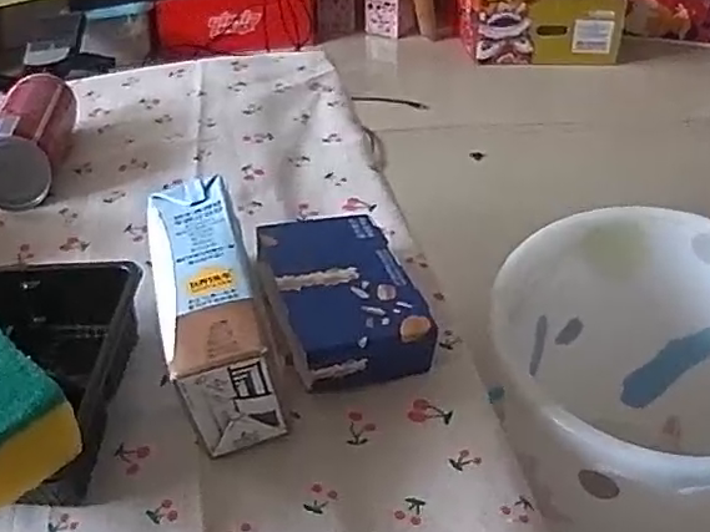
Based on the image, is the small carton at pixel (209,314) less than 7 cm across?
Yes.
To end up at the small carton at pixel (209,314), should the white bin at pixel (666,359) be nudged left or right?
Left.
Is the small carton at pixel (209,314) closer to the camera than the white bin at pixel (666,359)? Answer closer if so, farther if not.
Closer.
